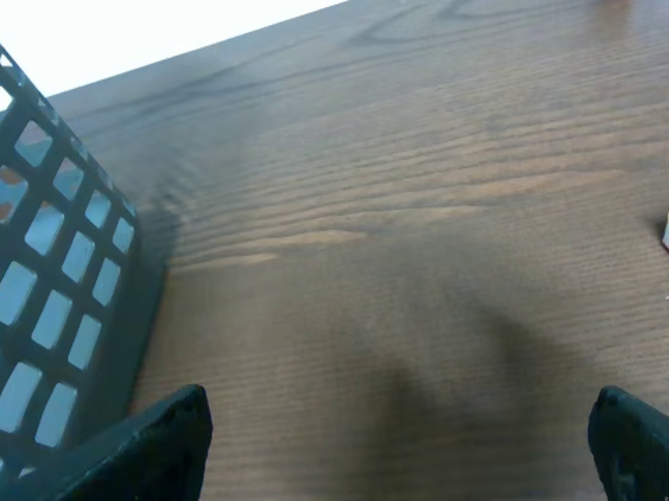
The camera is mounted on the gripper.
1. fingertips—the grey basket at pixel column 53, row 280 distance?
~19.6 centimetres
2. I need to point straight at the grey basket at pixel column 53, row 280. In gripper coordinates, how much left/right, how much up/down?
left 15.9 centimetres; down 3.2 centimetres
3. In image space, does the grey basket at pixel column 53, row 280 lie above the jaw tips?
yes
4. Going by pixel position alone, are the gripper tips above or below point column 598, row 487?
above
